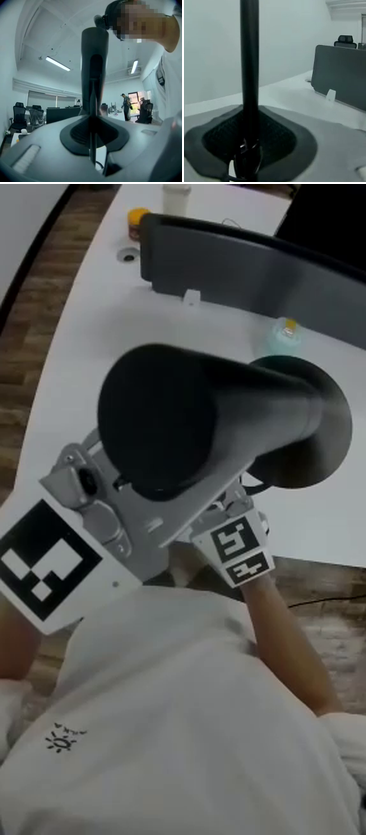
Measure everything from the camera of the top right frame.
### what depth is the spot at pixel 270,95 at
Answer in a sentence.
The camera's distance to the spot at pixel 270,95 comes out to 547 mm.

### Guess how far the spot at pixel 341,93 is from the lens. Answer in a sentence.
From where the picture was taken, the spot at pixel 341,93 is about 485 mm away.

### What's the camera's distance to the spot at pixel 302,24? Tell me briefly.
The depth of the spot at pixel 302,24 is 1668 mm.

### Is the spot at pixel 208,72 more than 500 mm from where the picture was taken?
Yes.

